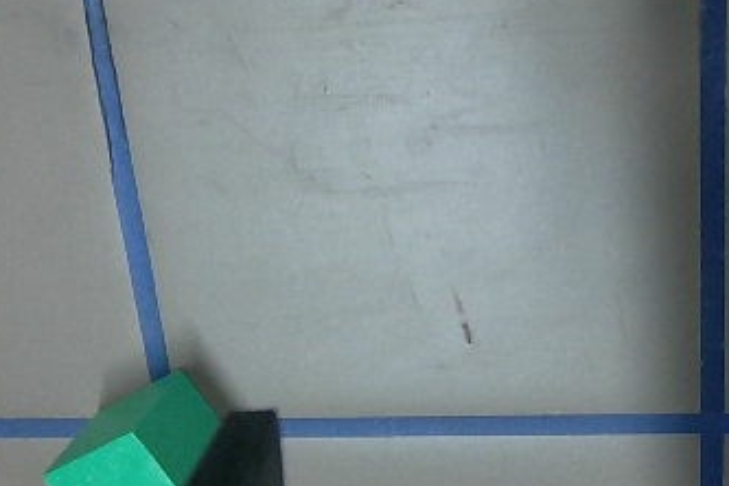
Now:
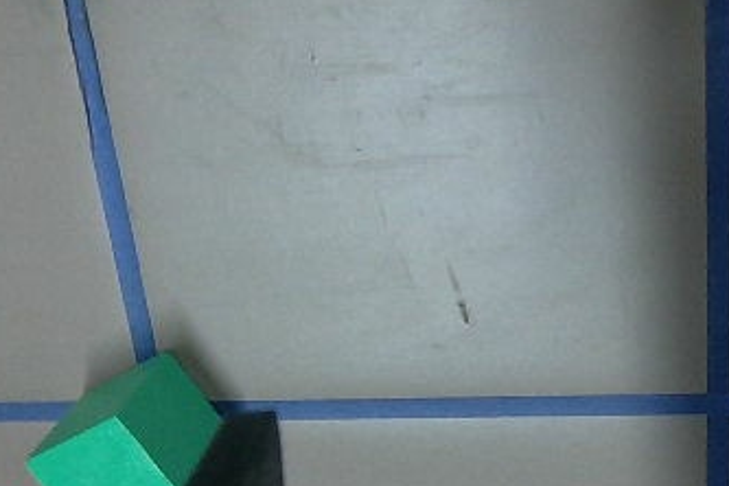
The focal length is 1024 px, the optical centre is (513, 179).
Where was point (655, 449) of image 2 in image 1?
[651, 468]
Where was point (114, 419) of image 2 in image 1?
[130, 435]
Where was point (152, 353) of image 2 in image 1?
[165, 371]
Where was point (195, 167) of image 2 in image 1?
[211, 192]
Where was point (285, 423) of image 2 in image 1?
[292, 439]
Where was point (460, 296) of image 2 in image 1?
[464, 318]
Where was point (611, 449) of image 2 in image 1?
[609, 467]
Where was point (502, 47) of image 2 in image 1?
[506, 79]
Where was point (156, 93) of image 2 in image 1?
[175, 121]
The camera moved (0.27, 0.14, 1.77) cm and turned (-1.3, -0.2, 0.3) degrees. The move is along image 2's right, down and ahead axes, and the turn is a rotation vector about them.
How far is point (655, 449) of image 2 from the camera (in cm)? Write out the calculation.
Same point in image 1: (651, 468)
Lens distortion: small
With the camera's turn undone = (651, 468) rotated by (1.3, 0.2, -0.3) degrees = (655, 442)
Shift in y = 442 - 449 = -7 px, too small to triangulate
Depth by eye ≈ 42.8 cm
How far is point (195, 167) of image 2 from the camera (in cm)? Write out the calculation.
Same point in image 1: (211, 192)
Lens distortion: small
With the camera's turn undone = (211, 192) rotated by (1.3, 0.2, -0.3) degrees = (215, 170)
Shift in x = 215 - 195 = 20 px
Pixels from centre = 215 - 513 = -298 px
Depth = (focal length * move right - pixels from centre * move ahead) / shift = (1024 * 0.27 - (-298) * 1.77) / 20 = (276.48 - (-527.46)) / 20 = 803.94 / 20 = 40.2 cm
